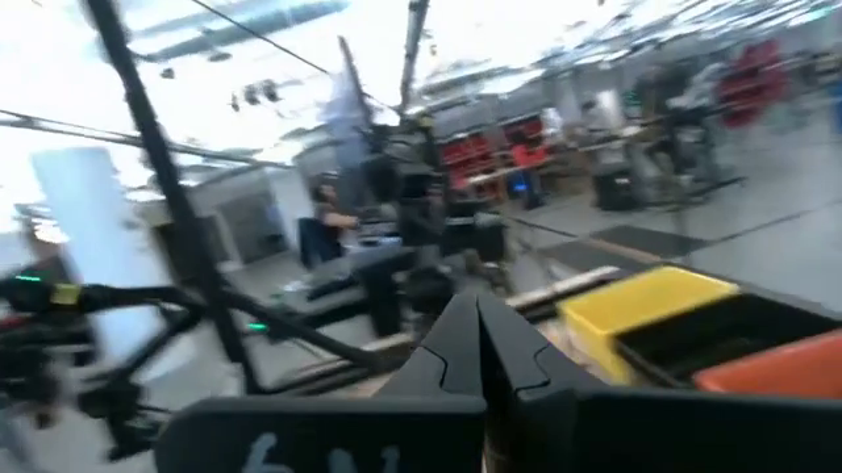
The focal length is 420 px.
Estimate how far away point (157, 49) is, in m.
3.778
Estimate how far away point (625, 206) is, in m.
4.544
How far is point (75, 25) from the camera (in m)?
3.335
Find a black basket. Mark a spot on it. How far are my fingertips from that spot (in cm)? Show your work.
Where the fingertips would meet: at (468, 310), depth ≈ 10.9 cm
Black basket: at (734, 327), depth ≈ 46.3 cm
Ahead = object depth - fingertip depth = 46.3 - 10.9 = 35.4 cm
Right of the fingertips ≈ 33.0 cm
Down from the fingertips ≈ 8.1 cm
Straight-line distance = √(ahead² + right² + down²) = √(35.4² + 33.0² + 8.1²) = 49.1 cm
